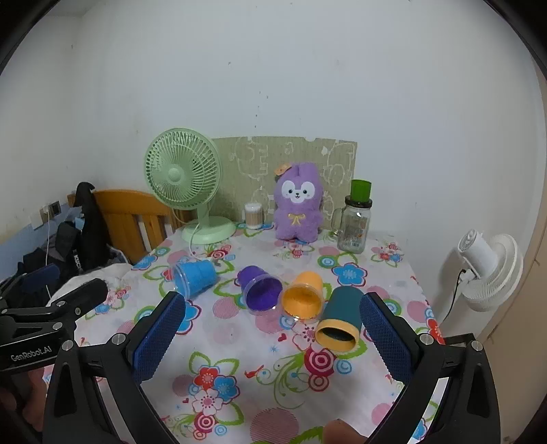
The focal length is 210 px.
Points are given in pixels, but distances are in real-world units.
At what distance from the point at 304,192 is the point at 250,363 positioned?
0.440 meters

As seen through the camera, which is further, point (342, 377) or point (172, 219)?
point (172, 219)

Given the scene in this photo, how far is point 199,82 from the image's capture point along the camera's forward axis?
535 millimetres

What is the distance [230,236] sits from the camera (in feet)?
2.066

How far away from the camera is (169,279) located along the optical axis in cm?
44.0

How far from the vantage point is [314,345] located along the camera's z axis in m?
0.293

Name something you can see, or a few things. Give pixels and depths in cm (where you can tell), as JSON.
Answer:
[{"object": "blue cup", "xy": [196, 278], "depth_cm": 37.5}, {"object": "orange cup", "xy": [303, 299], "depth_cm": 34.6}, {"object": "white fan", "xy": [489, 270]}, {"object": "purple cup", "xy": [260, 289], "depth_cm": 39.1}]

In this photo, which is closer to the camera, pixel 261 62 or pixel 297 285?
pixel 297 285

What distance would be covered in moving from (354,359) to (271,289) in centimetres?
19.9

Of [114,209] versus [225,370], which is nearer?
[225,370]

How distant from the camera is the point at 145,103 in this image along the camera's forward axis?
585 millimetres

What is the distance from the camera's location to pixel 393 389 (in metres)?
0.199

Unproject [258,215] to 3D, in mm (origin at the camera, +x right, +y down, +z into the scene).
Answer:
(-42, -58, 665)

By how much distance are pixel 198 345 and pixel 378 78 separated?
789mm

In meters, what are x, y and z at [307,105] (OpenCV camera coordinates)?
(0.105, -0.373, 0.526)

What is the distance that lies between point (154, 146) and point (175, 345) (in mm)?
461

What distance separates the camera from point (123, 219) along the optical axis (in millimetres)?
804

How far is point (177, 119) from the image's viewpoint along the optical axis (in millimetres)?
603
